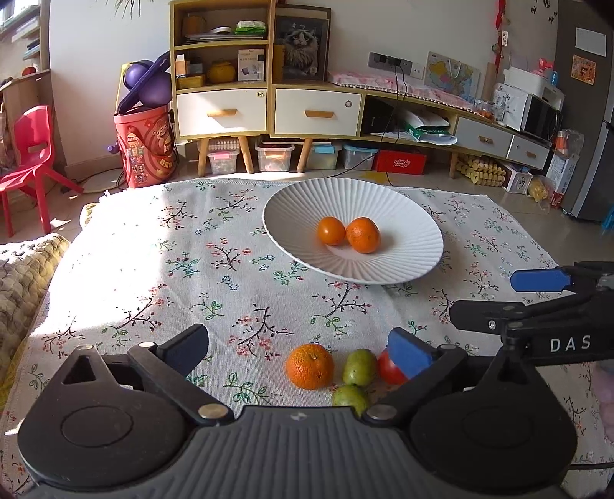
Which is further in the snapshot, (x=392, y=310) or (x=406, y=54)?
(x=406, y=54)

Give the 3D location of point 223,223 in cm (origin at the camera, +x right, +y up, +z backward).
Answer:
(-9.7, 5.1, -35.9)

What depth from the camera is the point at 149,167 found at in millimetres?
1040

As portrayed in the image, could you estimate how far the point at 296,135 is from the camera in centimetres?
109.5

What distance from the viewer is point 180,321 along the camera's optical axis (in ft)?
0.787

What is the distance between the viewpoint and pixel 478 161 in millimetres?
1325

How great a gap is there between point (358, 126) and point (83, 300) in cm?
116.9

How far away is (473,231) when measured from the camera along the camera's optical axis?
1.332ft

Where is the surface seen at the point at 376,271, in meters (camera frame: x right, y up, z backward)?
(0.078, -0.008, -0.283)

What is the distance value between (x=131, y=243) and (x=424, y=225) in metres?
0.360

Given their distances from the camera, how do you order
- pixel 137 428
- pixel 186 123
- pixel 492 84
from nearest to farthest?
pixel 137 428 < pixel 186 123 < pixel 492 84

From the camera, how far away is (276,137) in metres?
1.090

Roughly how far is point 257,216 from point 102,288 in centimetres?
21.6

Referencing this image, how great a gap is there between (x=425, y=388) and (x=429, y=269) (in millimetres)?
211

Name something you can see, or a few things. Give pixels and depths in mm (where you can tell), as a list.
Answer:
- red chair (30,153)
- red tomato (388,370): 201 mm
- white ribbed plate (403,214): 352 mm
- quilted cushion (19,276)
- red bin (147,150): 994 mm
- floral tablecloth (172,268): 285 mm

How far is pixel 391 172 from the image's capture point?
1.322m

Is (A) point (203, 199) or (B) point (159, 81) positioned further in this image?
(B) point (159, 81)

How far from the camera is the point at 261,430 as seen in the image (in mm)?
54
